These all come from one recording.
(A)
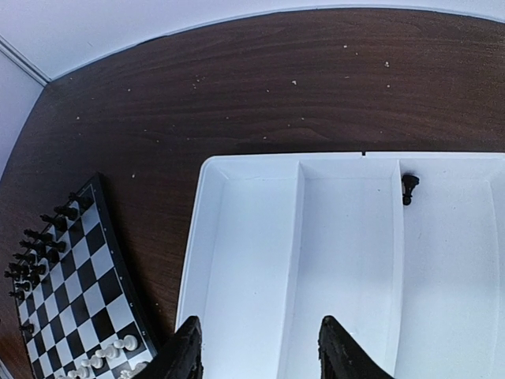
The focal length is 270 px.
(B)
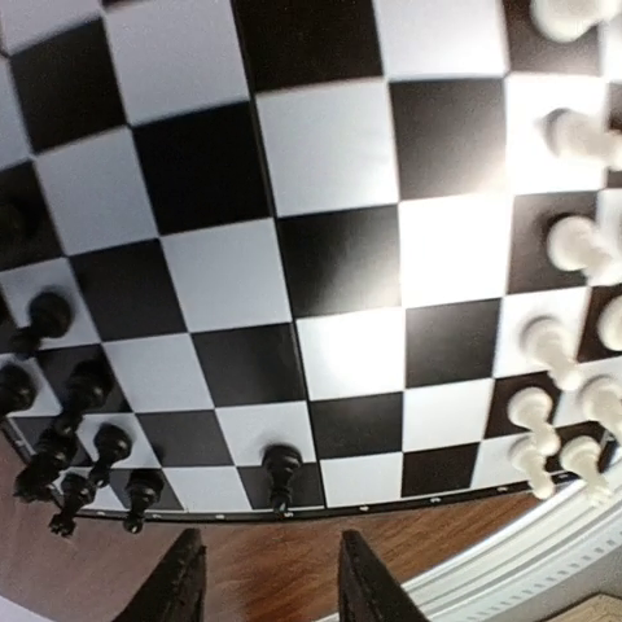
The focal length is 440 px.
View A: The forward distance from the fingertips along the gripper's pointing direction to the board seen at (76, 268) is 143 millimetres.
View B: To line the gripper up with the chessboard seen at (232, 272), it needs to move 12 millimetres to the left.
